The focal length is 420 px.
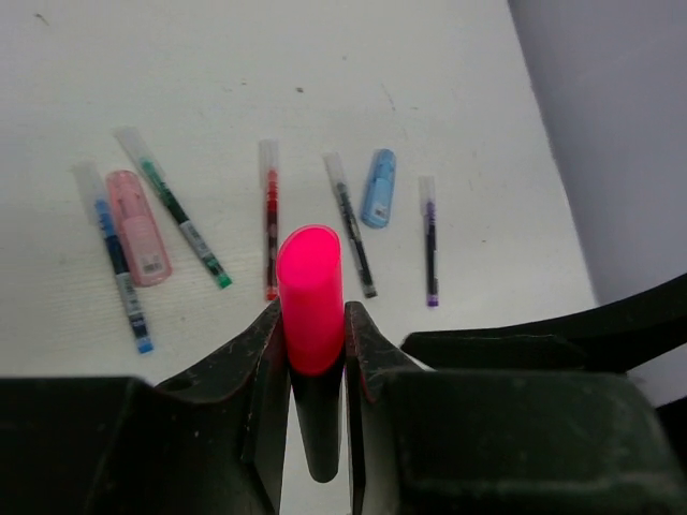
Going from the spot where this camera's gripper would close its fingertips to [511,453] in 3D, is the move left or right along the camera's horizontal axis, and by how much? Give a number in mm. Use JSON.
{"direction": "right", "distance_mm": 18}

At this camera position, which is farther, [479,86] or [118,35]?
[479,86]

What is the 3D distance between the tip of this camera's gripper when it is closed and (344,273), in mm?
242

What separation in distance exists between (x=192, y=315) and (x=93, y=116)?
0.17m

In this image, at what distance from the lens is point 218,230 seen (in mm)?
340

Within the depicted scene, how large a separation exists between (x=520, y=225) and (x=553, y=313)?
0.12m

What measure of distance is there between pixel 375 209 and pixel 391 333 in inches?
4.70

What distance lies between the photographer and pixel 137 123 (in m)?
0.32

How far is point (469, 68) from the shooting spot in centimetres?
53.6

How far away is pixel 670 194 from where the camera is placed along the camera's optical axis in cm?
53.8

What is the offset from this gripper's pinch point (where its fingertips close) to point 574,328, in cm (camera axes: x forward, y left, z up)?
(2.0, -10.3, -1.1)

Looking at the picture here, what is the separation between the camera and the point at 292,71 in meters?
0.40

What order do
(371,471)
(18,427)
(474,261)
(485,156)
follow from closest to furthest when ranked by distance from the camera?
(18,427) < (371,471) < (474,261) < (485,156)

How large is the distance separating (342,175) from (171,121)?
6.28 inches

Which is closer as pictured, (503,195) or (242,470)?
(242,470)

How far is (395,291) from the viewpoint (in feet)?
1.37

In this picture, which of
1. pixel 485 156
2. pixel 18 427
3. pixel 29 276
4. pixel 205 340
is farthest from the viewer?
pixel 485 156

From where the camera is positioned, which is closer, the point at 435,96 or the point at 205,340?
the point at 205,340

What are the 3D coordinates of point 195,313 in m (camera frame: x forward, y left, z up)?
(0.321, 0.106, -0.040)

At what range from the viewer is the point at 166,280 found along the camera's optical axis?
0.32 metres

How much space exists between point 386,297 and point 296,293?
31.5cm

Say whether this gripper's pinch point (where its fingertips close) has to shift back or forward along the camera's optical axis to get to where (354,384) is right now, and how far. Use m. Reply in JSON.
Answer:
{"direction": "back", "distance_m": 0.058}

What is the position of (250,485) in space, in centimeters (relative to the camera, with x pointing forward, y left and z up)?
(8.1, 1.7, -4.4)

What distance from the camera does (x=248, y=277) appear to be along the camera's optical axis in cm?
34.6

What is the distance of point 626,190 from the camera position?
0.58 m

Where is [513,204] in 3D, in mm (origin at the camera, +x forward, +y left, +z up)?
(531, -225, 72)

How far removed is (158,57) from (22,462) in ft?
1.25
